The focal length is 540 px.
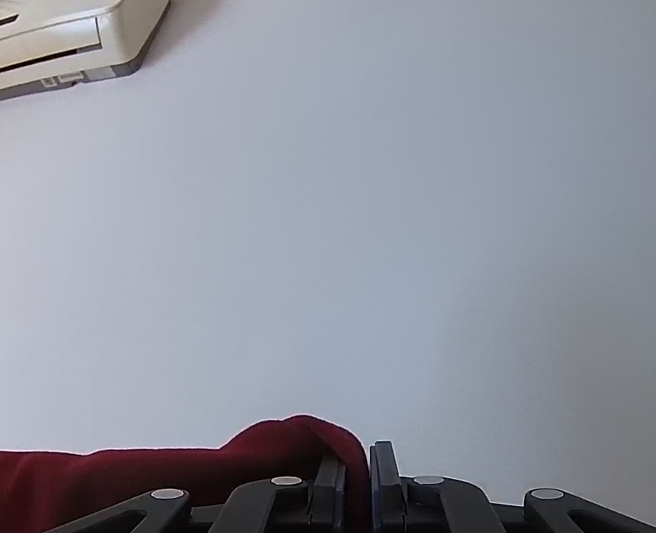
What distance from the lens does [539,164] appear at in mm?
876

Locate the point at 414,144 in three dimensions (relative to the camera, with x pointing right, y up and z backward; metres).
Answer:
(0.147, 0.212, -0.935)

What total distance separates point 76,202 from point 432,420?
0.794 metres

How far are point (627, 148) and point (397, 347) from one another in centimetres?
55.2

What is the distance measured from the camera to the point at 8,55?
1.171 m

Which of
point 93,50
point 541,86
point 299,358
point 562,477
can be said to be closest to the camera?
point 562,477

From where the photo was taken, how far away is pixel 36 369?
872mm

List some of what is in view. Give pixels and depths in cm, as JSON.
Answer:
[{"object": "air conditioner", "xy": [41, 28], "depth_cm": 109.7}]

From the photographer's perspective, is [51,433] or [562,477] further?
[51,433]

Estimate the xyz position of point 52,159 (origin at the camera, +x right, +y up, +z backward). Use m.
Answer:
(-0.611, 0.249, -1.105)

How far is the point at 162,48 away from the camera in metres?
1.194

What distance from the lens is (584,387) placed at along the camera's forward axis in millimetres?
697

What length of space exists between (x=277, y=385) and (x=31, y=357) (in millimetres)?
477

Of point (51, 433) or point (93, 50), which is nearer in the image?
point (51, 433)

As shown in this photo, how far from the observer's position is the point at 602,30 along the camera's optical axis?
1.015m

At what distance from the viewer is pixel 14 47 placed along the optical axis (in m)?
1.147

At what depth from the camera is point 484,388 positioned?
0.725 meters

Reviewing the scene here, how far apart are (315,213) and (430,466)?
43.9cm
